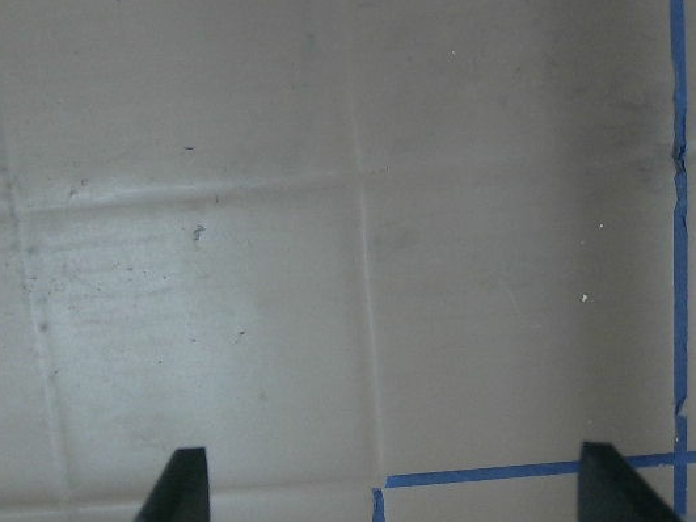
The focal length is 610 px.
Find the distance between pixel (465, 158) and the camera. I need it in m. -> 0.436 m
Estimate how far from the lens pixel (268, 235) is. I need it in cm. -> 44.5 cm
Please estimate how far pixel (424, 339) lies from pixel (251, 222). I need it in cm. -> 15.6 cm
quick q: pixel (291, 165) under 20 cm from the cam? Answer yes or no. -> no
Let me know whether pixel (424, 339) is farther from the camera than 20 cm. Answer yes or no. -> yes
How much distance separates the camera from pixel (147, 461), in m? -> 0.477 m
